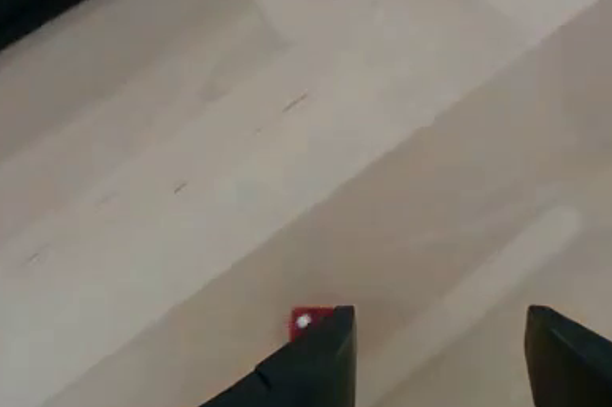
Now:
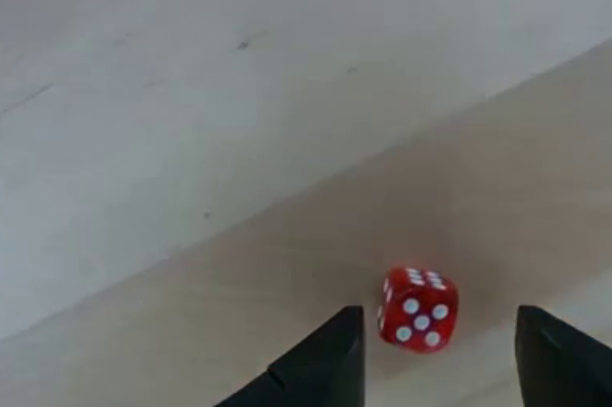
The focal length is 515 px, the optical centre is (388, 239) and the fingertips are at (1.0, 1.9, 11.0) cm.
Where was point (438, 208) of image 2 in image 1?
[324, 260]
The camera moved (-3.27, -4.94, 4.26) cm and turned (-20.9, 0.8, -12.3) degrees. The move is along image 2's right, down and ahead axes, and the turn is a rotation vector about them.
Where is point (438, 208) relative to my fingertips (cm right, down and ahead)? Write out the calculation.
In image 1: (324, 260)
Lens distortion: small
Corrected for the turn = (324, 260) rotated by (20.9, -0.8, 12.3) degrees = (331, 51)
Parallax in y = 51 - 208 = -157 px
Pixels from centre = 51 - 239 = -188 px
Depth = (focal length * move down - pixels from centre * move ahead) / parallax = (515 * (-4.94) - (-188) * 4.26) / (-157) = (-2544.1 - (-800.88)) / (-157) = -1743.22 / (-157) = 11.1 cm
Right of the camera = (x - centre x) * depth / focal length = (438 - 388) * 11.1 / 515 = 1.1 cm
Down from the camera = (y - centre y) * depth / focal length = (208 - 239) * 11.1 / 515 = -0.7 cm
Offset = (right, down, depth) - fingertips = (1.1, -0.7, 11.1) - (1.0, 1.9, 11.0) = (0.1, -2.6, 0.1) cm
Between the fingers? no
